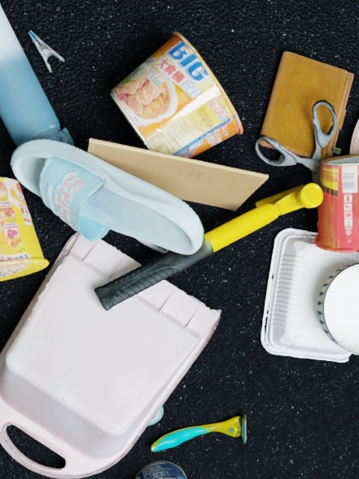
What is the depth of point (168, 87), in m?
0.88
